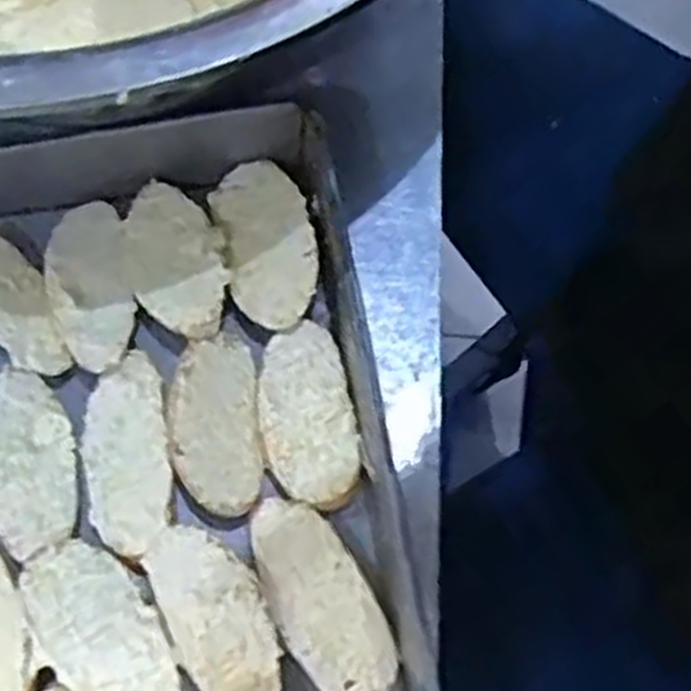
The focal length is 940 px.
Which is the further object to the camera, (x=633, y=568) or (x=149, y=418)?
(x=633, y=568)

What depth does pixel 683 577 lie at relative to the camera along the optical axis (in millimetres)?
527

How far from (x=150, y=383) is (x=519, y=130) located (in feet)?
0.903

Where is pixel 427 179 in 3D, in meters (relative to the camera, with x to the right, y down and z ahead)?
(0.043, -0.089, 0.501)

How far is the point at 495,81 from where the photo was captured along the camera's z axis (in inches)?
21.95

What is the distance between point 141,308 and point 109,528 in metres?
0.102

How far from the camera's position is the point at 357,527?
0.437 m

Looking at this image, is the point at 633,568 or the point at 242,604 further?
the point at 633,568

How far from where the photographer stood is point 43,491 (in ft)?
1.378

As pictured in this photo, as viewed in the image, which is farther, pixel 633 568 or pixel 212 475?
pixel 633 568

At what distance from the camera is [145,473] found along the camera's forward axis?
42.6cm

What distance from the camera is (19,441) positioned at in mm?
423

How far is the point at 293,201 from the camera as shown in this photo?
0.461m

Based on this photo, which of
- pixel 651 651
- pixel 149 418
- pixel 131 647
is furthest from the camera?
pixel 651 651

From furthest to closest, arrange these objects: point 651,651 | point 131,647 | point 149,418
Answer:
point 651,651 → point 149,418 → point 131,647

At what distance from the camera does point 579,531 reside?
1.783 feet

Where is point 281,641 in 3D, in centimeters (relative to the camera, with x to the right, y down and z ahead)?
(-2.7, 12.6, 40.5)

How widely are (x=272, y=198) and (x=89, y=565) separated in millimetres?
192

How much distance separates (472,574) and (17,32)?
376 mm

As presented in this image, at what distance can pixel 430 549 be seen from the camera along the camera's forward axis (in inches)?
17.47

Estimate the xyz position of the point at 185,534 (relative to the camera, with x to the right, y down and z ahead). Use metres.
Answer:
(-0.069, 0.082, 0.409)

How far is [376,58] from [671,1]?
3.310ft

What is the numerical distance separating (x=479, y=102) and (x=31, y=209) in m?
0.263
